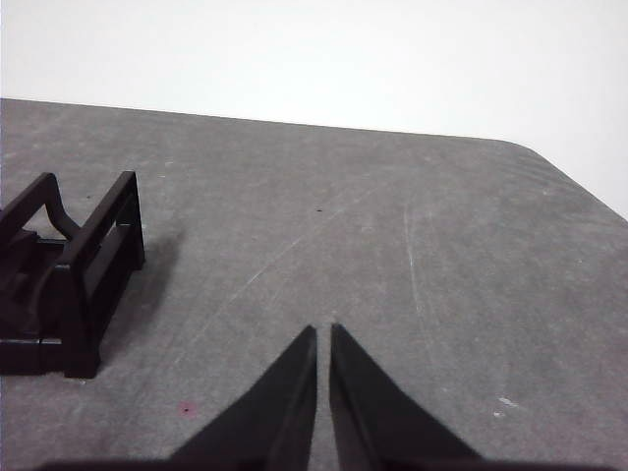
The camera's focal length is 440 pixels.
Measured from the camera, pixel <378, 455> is 0.066 m away.
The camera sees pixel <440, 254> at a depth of 0.417 m.
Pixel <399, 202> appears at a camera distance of 0.504 m.
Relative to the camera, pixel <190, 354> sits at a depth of 0.280 m.
